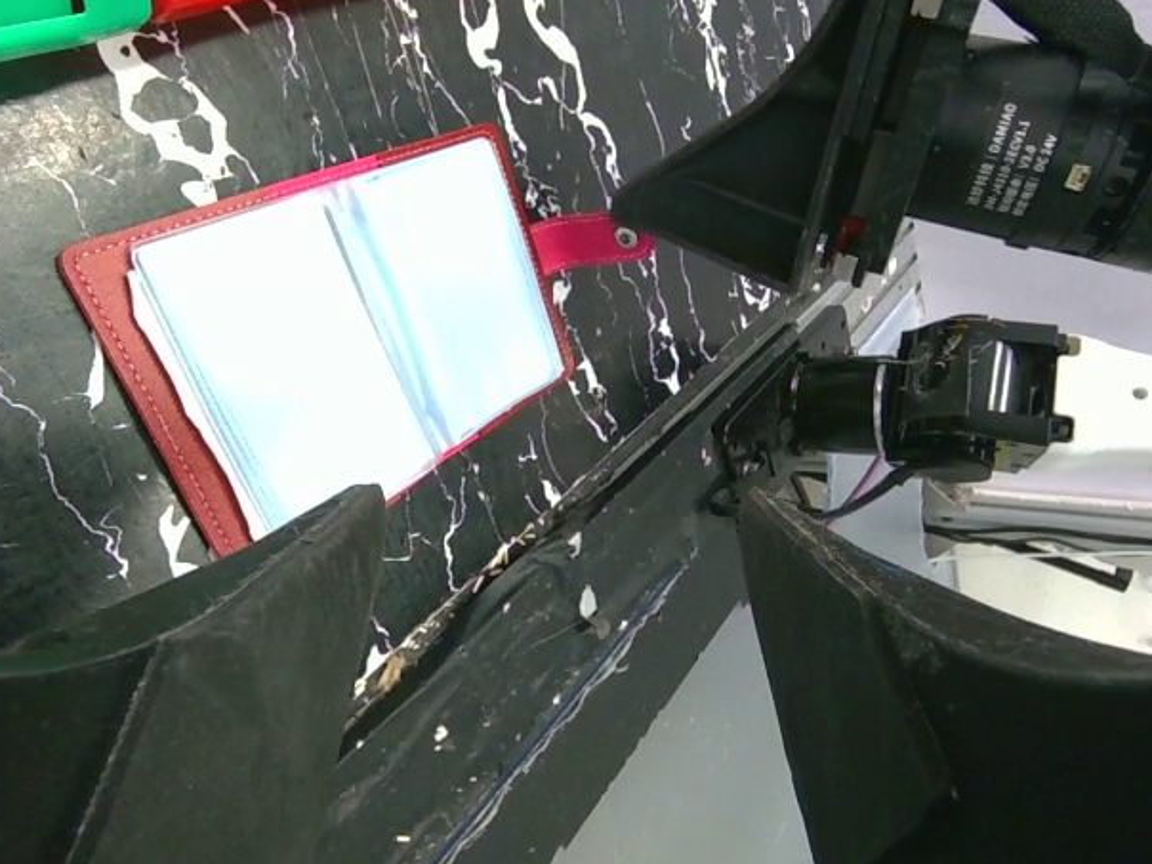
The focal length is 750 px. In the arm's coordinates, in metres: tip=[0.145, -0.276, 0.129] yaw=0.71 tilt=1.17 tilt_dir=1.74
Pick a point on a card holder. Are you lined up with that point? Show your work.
Card holder: at (102, 266)
Going straight down, the gripper lands at: (280, 484)
Error right in the image ≈ -0.047 m
Error up in the image ≈ 0.056 m
Image right, in the arm's axes = (cos(yaw), sin(yaw)) = (cos(0.71), sin(0.71)) = (0.758, 0.652)
Image up, in the arm's axes = (-sin(yaw), cos(yaw)) = (-0.652, 0.758)
Move = error right × image right + error up × image up = -0.047 × (0.758, 0.652) + 0.056 × (-0.652, 0.758) = (-0.072, 0.012) m
Goal = tip + move = (0.145, -0.276) + (-0.072, 0.012) = (0.073, -0.264) m
Length of the move = √((-0.072)² + 0.012²) = 0.073 m
Lined up (within 0.02 m)? 0.073 ≥ 0.02, so no
